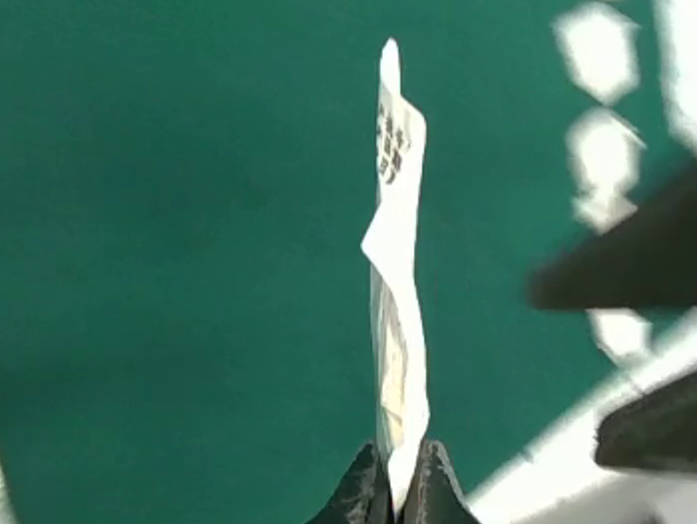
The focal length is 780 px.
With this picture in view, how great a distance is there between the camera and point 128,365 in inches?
11.39

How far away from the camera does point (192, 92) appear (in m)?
0.307

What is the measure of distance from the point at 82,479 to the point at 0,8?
155mm

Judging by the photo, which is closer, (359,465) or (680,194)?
(359,465)

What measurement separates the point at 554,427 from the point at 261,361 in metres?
0.229

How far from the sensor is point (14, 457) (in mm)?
265

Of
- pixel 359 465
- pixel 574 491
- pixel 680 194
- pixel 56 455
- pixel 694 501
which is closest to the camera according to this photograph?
pixel 359 465

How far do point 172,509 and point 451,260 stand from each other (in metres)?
0.186

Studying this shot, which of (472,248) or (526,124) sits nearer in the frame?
(472,248)

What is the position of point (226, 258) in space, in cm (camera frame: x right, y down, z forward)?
(-4.7, -0.1, 31.6)

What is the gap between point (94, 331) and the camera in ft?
0.924

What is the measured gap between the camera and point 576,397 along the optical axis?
491mm

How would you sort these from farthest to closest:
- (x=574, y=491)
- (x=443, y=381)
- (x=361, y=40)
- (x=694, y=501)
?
(x=694, y=501) → (x=574, y=491) → (x=443, y=381) → (x=361, y=40)

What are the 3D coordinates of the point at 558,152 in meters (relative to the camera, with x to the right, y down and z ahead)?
(0.129, -0.067, 0.470)

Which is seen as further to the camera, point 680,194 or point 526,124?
point 526,124

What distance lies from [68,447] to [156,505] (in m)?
0.042

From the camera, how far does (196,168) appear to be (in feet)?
1.008

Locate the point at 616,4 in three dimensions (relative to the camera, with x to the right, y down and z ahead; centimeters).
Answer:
(18.0, -17.2, 51.4)

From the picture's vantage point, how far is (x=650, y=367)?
0.556 meters

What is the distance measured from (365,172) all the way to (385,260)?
0.801ft

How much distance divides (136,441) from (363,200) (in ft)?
0.479

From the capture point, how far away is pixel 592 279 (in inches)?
9.29

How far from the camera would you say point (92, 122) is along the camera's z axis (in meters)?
0.282
